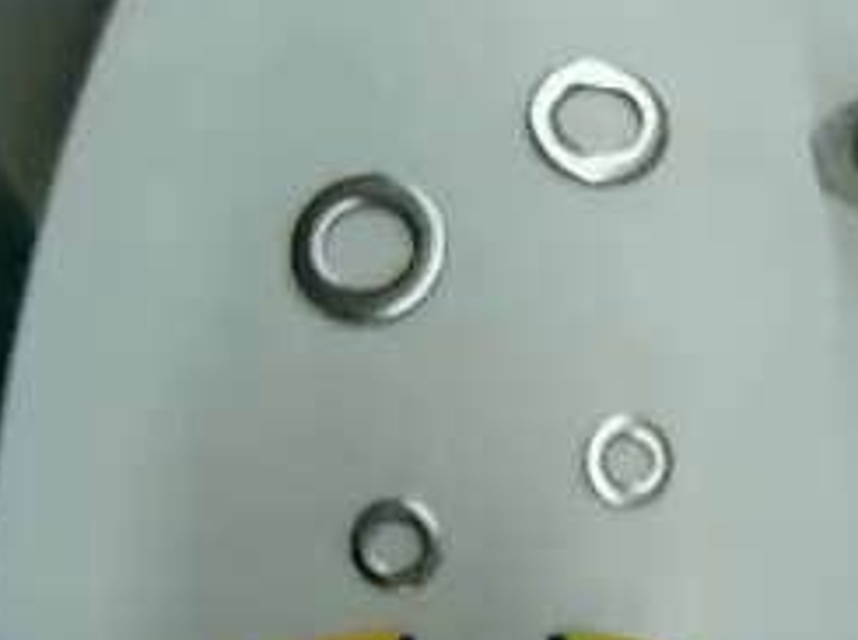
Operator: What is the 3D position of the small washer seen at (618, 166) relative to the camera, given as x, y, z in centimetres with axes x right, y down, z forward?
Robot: 4.0, -3.5, 17.6
